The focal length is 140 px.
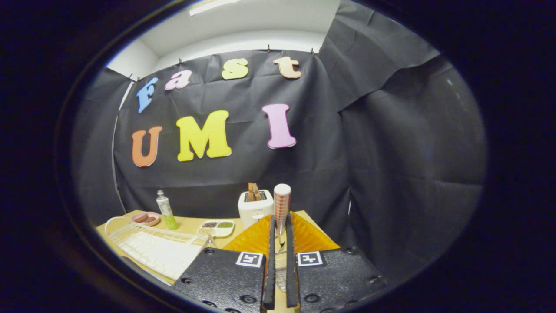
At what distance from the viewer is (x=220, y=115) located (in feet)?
2.422

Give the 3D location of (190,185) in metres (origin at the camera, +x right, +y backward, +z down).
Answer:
(-0.530, -0.676, 0.168)

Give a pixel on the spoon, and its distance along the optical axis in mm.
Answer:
(281, 204), 113 mm

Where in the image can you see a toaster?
(256, 208)

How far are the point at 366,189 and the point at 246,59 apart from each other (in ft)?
4.382

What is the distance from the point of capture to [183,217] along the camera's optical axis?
59.4 cm

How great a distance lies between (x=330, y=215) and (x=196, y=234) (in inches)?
32.04

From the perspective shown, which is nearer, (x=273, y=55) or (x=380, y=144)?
(x=380, y=144)

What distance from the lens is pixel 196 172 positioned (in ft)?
2.265

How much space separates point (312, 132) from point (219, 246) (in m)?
0.827

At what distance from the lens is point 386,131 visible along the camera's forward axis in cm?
49.1

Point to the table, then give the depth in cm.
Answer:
[191, 226], 49.3 cm

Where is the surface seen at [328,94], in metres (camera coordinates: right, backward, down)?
(0.329, -0.857, -0.541)

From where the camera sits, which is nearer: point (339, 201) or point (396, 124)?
point (396, 124)

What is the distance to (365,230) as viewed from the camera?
628 millimetres

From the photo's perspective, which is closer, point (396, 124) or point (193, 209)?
point (396, 124)

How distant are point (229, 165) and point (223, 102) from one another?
0.446 meters

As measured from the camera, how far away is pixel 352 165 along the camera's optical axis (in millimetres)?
808

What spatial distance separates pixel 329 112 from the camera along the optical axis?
2.776 feet

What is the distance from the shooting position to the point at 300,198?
79.7cm

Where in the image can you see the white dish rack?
[157,248]
